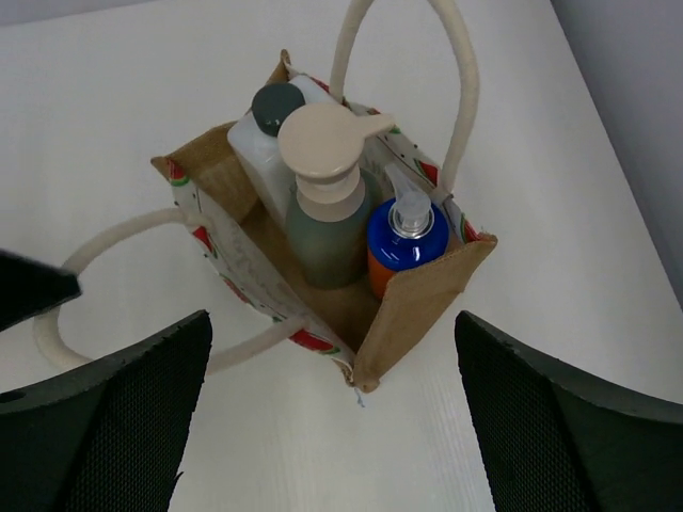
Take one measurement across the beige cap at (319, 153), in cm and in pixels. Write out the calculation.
True span: about 5.6 cm
Endpoints: (299, 188), (347, 110)
Apparent span = sqrt((347 - 299)^2 + (188 - 110)^2) = 92 px
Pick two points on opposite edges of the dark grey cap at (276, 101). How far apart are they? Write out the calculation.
True span: about 3.4 cm
Endpoints: (257, 124), (291, 86)
Apparent span = sqrt((291 - 257)^2 + (124 - 86)^2) = 51 px
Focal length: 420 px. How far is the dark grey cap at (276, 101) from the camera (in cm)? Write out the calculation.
Depth = focal length * true span / apparent span = 420 * 3.4 / 51 = 28.0 cm
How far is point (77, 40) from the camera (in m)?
0.54
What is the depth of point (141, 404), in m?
0.10
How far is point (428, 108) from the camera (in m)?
0.47
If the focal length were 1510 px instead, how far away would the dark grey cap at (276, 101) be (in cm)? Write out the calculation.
Depth = focal length * true span / apparent span = 1510 * 3.4 / 51 = 100.7 cm
